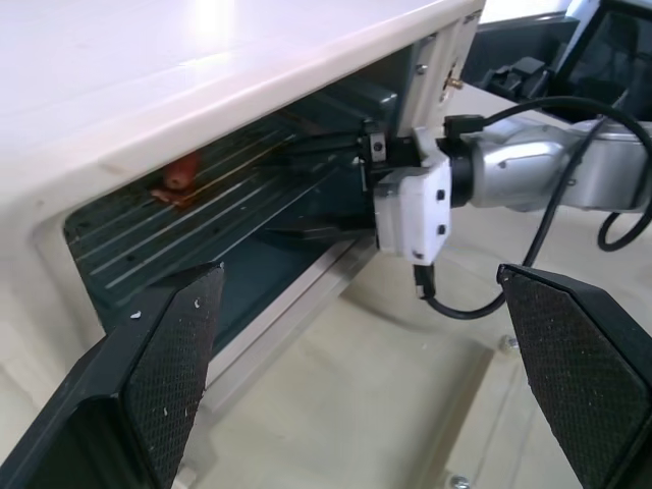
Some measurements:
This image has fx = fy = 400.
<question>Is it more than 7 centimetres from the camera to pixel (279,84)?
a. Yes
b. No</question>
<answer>a</answer>
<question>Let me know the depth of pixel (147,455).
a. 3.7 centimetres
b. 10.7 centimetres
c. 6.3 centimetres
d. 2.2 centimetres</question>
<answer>c</answer>
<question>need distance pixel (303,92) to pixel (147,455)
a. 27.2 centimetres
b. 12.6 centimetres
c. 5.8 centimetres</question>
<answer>b</answer>
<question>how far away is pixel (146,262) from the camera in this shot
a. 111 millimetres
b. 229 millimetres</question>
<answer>b</answer>
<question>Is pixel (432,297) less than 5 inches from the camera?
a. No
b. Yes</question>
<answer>a</answer>
